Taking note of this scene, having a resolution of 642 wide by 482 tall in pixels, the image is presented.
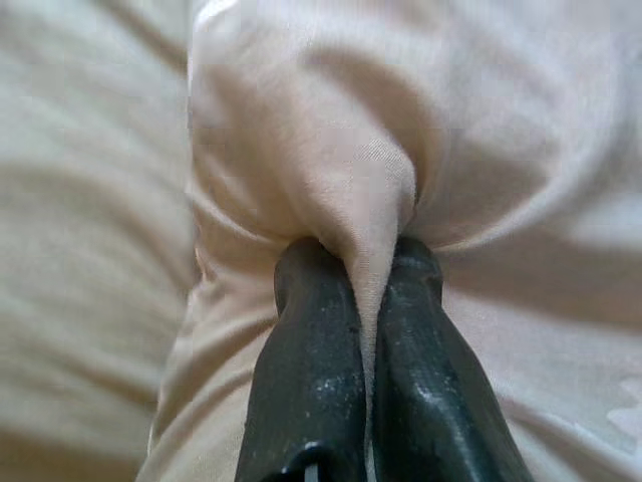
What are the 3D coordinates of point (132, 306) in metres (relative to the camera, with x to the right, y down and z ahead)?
(-0.069, 0.024, 0.146)

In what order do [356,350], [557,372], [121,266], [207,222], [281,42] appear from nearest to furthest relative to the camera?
[356,350] → [281,42] → [557,372] → [207,222] → [121,266]

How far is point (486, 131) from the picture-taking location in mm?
87

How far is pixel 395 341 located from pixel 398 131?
43 mm

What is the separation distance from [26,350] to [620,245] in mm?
185

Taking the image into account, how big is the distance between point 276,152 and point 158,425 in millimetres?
107

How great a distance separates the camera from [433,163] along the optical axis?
3.24 inches

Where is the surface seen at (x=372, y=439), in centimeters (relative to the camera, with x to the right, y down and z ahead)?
(0.8, 3.0, 6.0)

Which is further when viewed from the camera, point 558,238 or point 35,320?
point 35,320

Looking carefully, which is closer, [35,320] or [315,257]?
[315,257]

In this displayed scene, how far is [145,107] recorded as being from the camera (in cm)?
16.5

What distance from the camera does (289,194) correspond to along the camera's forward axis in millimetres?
84

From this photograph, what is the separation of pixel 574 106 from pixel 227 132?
84 millimetres

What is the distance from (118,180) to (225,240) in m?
0.06

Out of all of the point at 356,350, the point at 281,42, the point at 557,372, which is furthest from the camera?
the point at 557,372

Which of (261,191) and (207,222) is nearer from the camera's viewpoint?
(261,191)

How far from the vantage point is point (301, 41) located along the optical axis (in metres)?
0.08

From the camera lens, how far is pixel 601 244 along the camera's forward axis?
0.324ft

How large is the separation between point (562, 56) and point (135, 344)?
0.521 feet

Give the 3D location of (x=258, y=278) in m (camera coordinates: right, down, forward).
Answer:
(-0.019, 0.012, 0.122)

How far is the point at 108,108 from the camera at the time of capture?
6.34 inches

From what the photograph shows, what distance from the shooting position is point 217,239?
0.13 m

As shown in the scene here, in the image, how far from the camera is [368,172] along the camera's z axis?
0.242 feet
